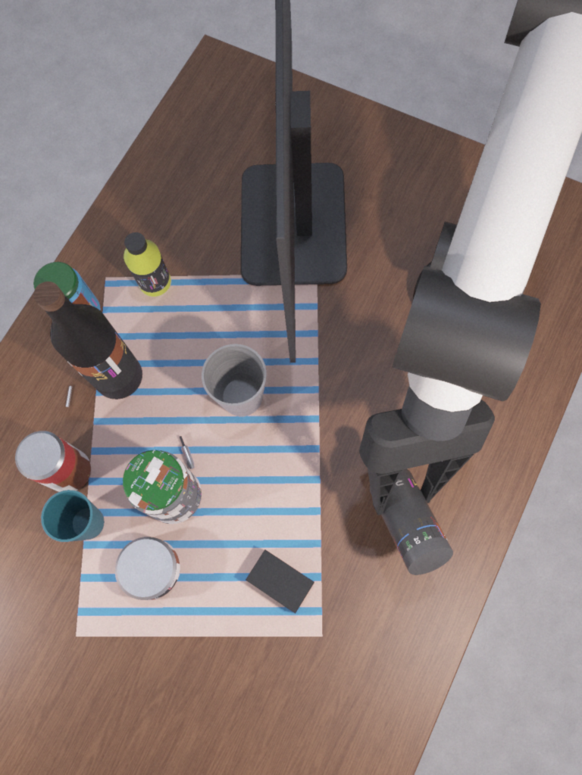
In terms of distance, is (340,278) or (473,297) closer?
(473,297)

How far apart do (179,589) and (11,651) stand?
0.799 feet

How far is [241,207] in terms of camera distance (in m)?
1.156

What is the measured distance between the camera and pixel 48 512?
0.949 meters

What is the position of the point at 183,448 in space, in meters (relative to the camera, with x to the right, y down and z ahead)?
(-0.159, 0.090, 1.039)

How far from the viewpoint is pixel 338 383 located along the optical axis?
3.518ft

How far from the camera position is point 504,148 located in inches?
25.42

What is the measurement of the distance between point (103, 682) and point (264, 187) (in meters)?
0.789

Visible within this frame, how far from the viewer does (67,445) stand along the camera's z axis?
0.954 metres

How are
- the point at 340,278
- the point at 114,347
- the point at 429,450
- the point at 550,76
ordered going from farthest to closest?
1. the point at 340,278
2. the point at 114,347
3. the point at 429,450
4. the point at 550,76

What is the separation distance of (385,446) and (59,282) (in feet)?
1.789

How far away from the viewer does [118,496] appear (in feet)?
3.383

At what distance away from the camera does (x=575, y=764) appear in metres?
1.463

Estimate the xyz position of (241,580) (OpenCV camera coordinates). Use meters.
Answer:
(-0.070, 0.272, 0.990)

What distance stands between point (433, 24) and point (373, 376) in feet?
4.722

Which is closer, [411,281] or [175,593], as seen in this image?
[175,593]

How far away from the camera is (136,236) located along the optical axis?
1.009 m
